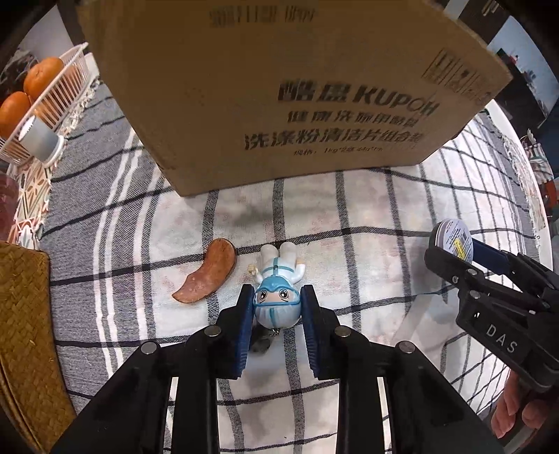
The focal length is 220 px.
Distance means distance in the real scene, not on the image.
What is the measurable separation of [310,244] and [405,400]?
0.405 ft

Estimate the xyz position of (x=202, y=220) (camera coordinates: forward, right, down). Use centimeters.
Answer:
(15.3, -5.5, -1.3)

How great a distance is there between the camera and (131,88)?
0.161 feet

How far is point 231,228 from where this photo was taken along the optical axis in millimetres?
154

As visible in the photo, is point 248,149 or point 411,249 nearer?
point 248,149

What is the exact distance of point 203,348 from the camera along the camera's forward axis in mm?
66

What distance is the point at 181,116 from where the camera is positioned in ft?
0.242

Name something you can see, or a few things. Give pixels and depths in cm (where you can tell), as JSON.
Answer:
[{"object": "small figurine", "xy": [278, 292], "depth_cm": 11.2}, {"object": "grey cup", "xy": [40, 140]}, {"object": "woven mat", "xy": [24, 332]}, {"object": "tin", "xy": [454, 239], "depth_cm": 12.5}, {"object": "cardboard box", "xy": [280, 87], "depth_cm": 7.1}, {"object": "white wire basket", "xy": [52, 105]}]

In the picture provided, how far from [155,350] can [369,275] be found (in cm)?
15.0

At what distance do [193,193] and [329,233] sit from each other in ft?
0.350

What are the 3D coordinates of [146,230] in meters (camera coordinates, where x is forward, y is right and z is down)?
(0.147, -0.102, -0.005)

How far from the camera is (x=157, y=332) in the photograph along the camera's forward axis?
0.431 ft

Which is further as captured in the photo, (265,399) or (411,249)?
(411,249)

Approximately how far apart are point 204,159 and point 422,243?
0.190 metres

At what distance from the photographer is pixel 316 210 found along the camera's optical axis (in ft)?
0.534

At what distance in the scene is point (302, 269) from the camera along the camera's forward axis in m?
0.129

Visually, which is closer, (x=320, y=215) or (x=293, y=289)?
(x=293, y=289)

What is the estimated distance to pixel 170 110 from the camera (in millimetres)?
68
